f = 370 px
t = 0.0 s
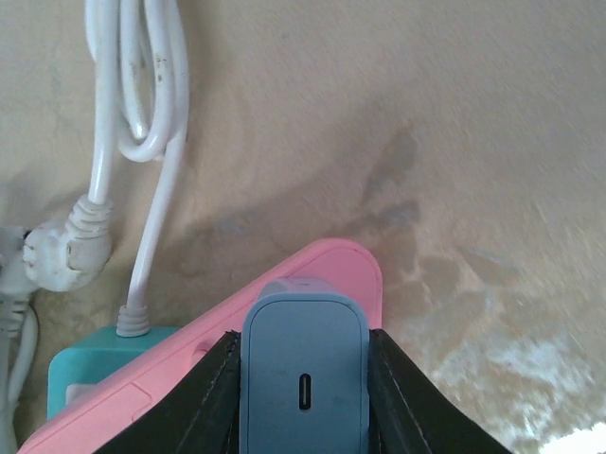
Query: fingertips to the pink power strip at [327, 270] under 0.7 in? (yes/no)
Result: no
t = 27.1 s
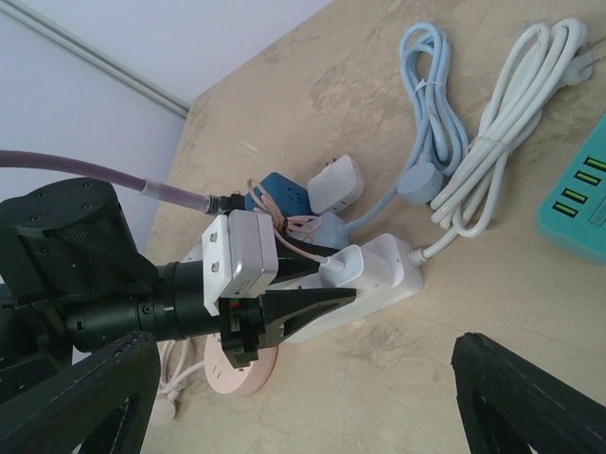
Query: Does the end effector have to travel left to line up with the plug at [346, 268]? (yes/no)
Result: no
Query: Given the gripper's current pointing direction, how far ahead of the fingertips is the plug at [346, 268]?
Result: 6.5 in
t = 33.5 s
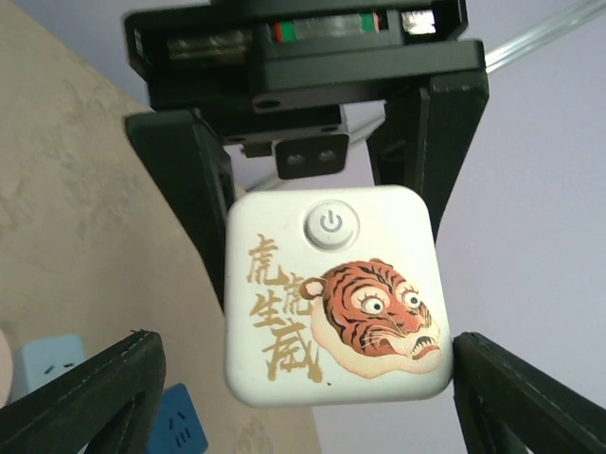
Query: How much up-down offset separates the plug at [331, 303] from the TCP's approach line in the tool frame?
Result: up: 0.6 in
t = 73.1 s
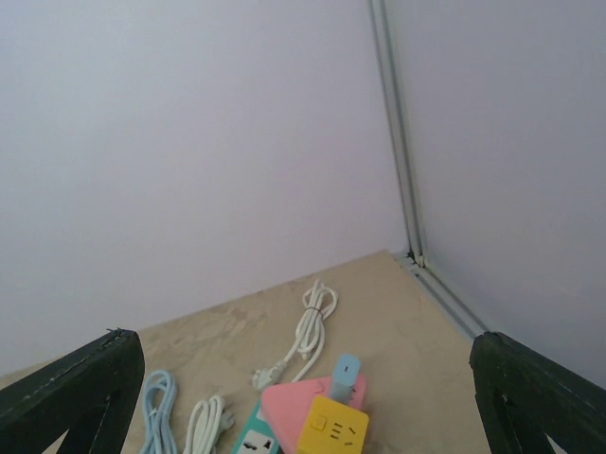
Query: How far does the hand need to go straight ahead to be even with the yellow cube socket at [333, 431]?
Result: 6.4 in
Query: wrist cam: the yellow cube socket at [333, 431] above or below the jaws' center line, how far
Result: down: 10.4 in
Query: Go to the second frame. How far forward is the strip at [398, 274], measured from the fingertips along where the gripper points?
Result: 7.0 in
